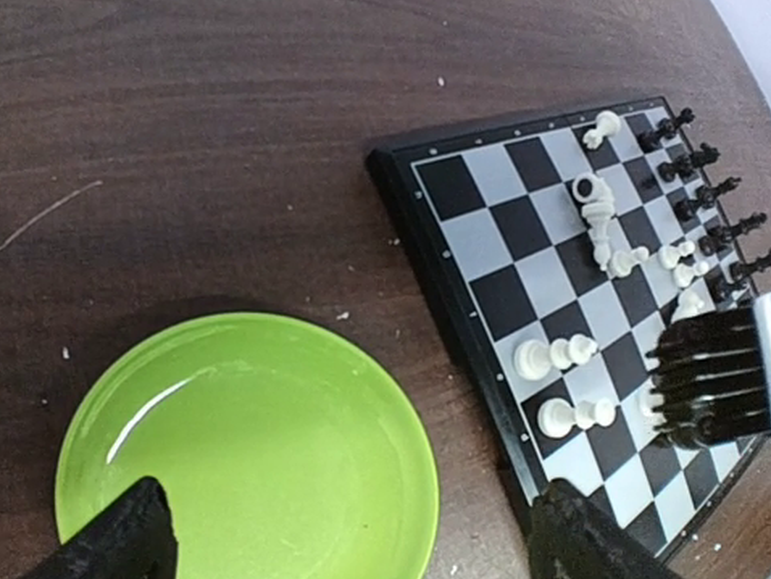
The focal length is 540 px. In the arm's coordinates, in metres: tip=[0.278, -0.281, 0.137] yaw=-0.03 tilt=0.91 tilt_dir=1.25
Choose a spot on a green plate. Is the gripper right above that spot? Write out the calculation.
Green plate: pixel (289, 455)
Spot straight below the gripper: (247, 484)
Gap right in the image ≈ 0.018 m
Gap up in the image ≈ 0.013 m
Image right, in the arm's axes = (cos(yaw), sin(yaw)) = (cos(-0.03), sin(-0.03)) = (1.000, -0.030)
Image up, in the arm's axes = (-sin(yaw), cos(yaw)) = (0.030, 1.000)
Move = gap right * image right + gap up * image up = 0.018 * (1.000, -0.030) + 0.013 * (0.030, 1.000) = (0.018, 0.012) m
New position = tip + move = (0.278, -0.281) + (0.018, 0.012) = (0.296, -0.269) m
Distance to move = sqrt(0.018^2 + 0.012^2) = 0.022 m
Lined up (within 0.02 m)? 0.022 >= 0.02, so no
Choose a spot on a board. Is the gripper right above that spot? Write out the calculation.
Board: pixel (486, 215)
Spot straight below the gripper: (247, 484)
Gap right in the image ≈ 0.110 m
Gap up in the image ≈ 0.130 m
Image right, in the arm's axes = (cos(yaw), sin(yaw)) = (cos(-0.03), sin(-0.03)) = (1.000, -0.030)
Image up, in the arm's axes = (-sin(yaw), cos(yaw)) = (0.030, 1.000)
Move = gap right * image right + gap up * image up = 0.110 * (1.000, -0.030) + 0.130 * (0.030, 1.000) = (0.114, 0.127) m
New position = tip + move = (0.278, -0.281) + (0.114, 0.127) = (0.392, -0.154) m
Distance to move = sqrt(0.114^2 + 0.127^2) = 0.171 m
Lined up (within 0.02 m)? 0.171 >= 0.02, so no
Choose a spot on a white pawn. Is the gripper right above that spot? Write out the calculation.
White pawn: pixel (608, 124)
Spot straight below the gripper: (247, 484)
Gap right in the image ≈ 0.207 m
Gap up in the image ≈ 0.206 m
Image right, in the arm's axes = (cos(yaw), sin(yaw)) = (cos(-0.03), sin(-0.03)) = (1.000, -0.030)
Image up, in the arm's axes = (-sin(yaw), cos(yaw)) = (0.030, 1.000)
Move = gap right * image right + gap up * image up = 0.207 * (1.000, -0.030) + 0.206 * (0.030, 1.000) = (0.213, 0.200) m
New position = tip + move = (0.278, -0.281) + (0.213, 0.200) = (0.491, -0.081) m
Distance to move = sqrt(0.213^2 + 0.200^2) = 0.292 m
Lined up (within 0.02 m)? 0.292 >= 0.02, so no
